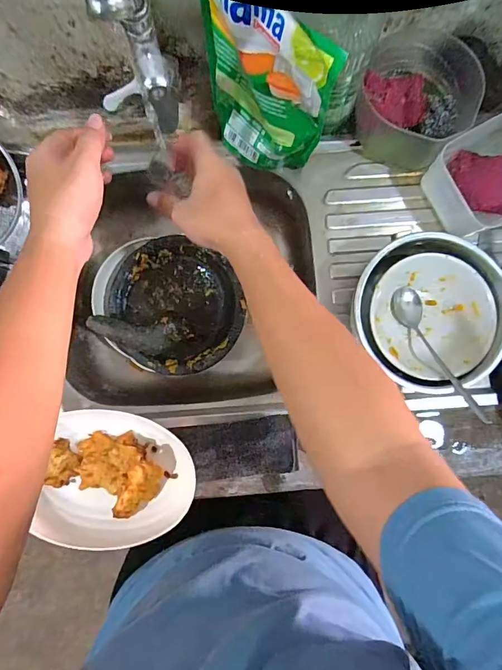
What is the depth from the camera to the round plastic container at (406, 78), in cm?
55.1
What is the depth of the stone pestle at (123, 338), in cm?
57.1
